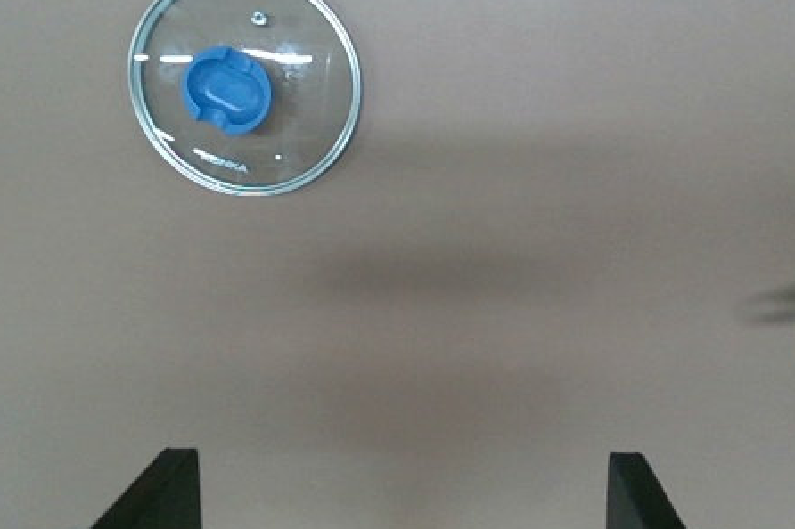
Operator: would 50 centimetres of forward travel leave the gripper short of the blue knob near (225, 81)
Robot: no
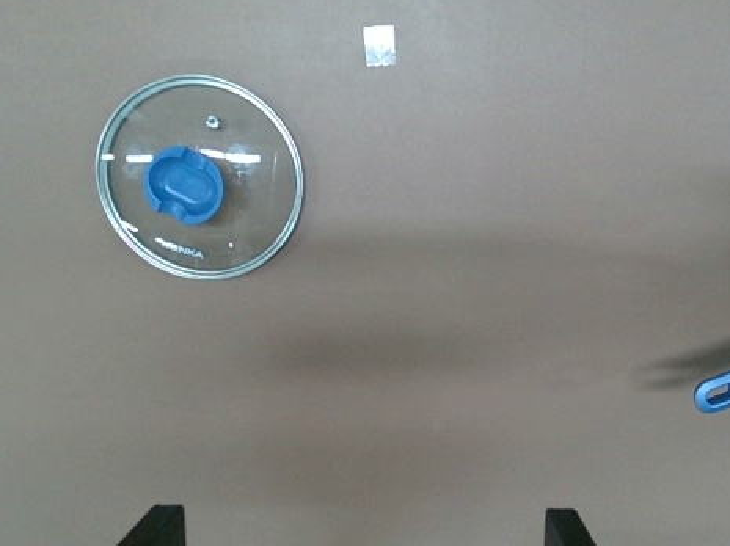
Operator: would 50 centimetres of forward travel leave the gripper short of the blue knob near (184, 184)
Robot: no
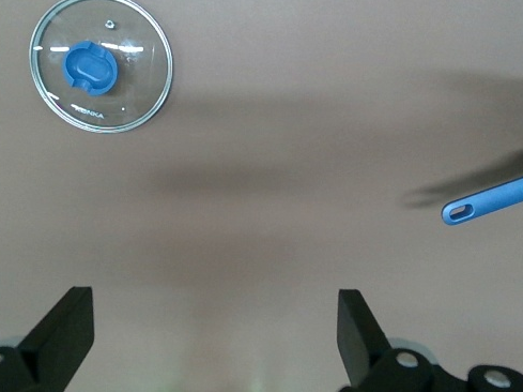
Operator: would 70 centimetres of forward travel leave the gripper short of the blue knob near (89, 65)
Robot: no
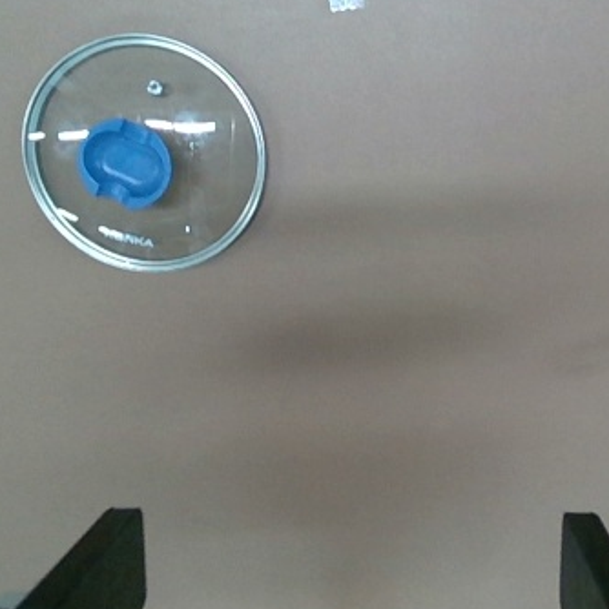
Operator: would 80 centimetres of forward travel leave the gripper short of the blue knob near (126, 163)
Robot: no
